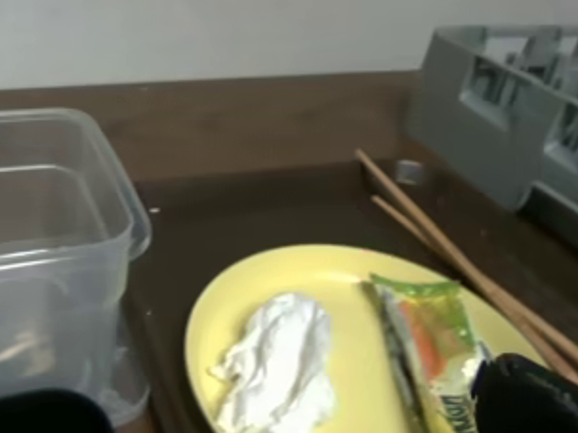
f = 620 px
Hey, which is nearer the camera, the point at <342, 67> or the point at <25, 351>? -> The point at <25, 351>, by the look of it.
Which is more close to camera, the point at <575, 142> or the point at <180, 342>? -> It's the point at <180, 342>.
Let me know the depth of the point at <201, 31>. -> Depth: 62.1 cm.
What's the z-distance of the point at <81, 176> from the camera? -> It's roughly 31.2 cm from the lens.
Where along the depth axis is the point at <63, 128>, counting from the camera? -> 31.1 cm from the camera.
